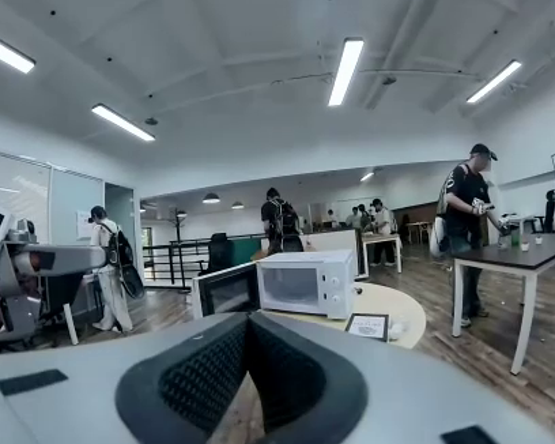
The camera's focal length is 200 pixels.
Question: which is deeper the spot at pixel 370,44 or the spot at pixel 245,204
Answer: the spot at pixel 245,204

Question: Please identify which of the spot at pixel 246,168 and the spot at pixel 102,214 is nearest the camera.
Answer: the spot at pixel 102,214

Question: What's the z-distance of the spot at pixel 136,138 from the camera?
Answer: about 386 cm

Question: Compute the depth of the spot at pixel 150,150 in camera coordinates.
Answer: about 413 cm

Question: Depth estimate for the spot at pixel 196,97, please.
Answer: about 333 cm

